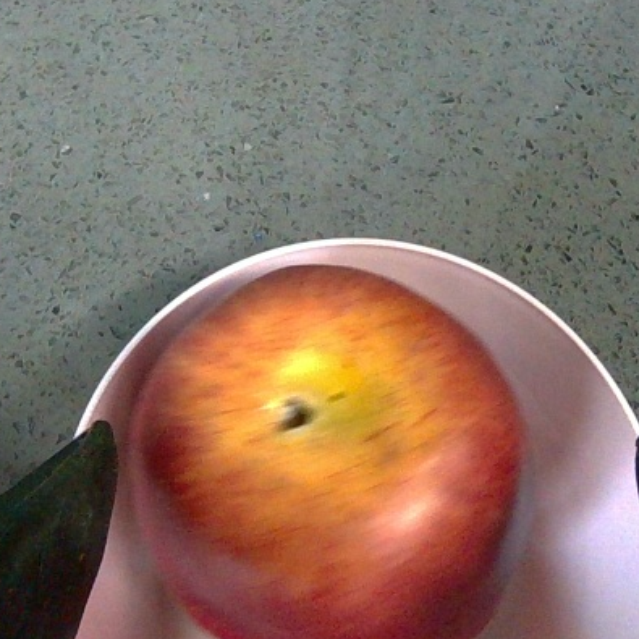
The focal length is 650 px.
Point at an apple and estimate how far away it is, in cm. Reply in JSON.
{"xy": [324, 445], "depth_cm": 9.5}
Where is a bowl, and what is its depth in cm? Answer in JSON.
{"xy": [573, 612], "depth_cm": 11.6}
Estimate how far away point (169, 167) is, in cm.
20.1
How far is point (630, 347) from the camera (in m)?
0.181
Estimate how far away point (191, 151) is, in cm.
20.4
